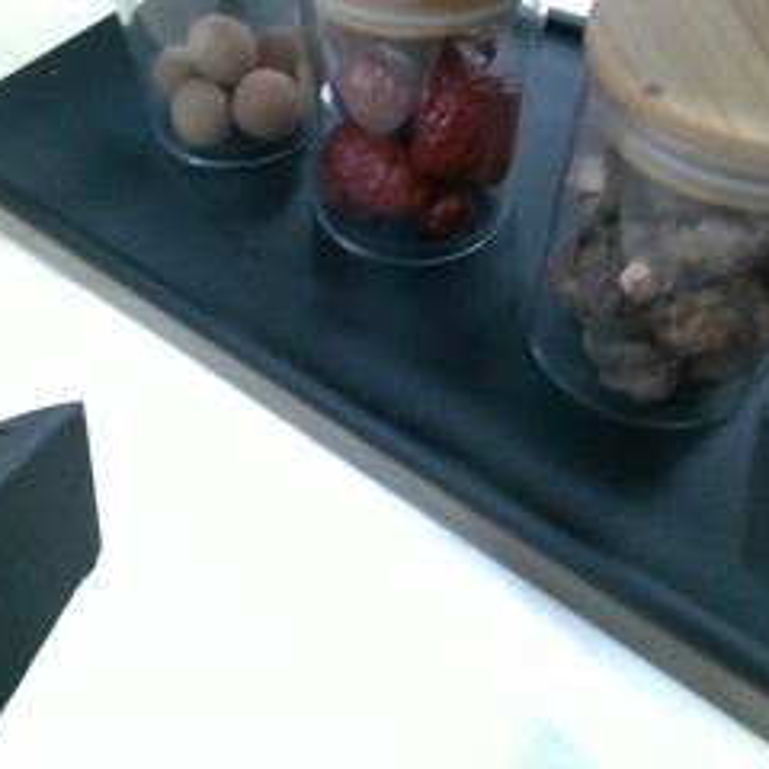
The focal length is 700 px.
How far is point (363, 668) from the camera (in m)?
0.156
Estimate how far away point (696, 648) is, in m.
0.145
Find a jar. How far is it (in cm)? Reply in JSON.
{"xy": [418, 62], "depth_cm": 16.7}
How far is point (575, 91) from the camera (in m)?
0.258
